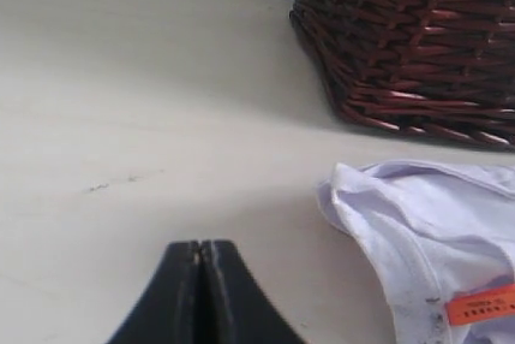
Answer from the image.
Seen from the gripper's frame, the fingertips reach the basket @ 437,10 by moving seventeen centimetres to the right, zero centimetres up and thirty-three centimetres forward.
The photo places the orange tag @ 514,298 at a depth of twenty-eight centimetres.
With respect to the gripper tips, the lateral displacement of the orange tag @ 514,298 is fifteen centimetres to the right.
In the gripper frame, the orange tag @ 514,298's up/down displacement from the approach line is ten centimetres down.
